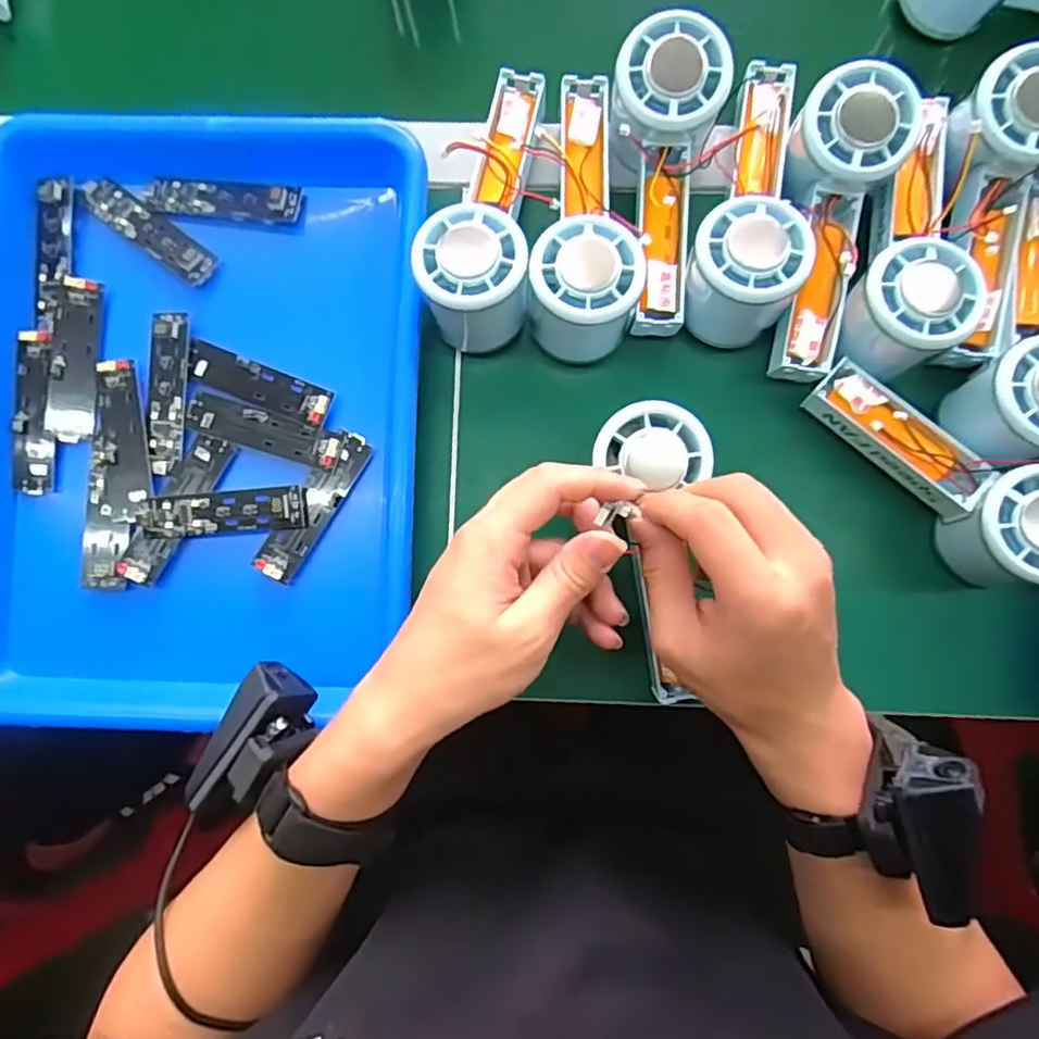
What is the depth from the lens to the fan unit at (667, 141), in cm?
35.9
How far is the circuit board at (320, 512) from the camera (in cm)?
37.6
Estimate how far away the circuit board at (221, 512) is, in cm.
37.1
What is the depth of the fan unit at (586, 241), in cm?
37.3
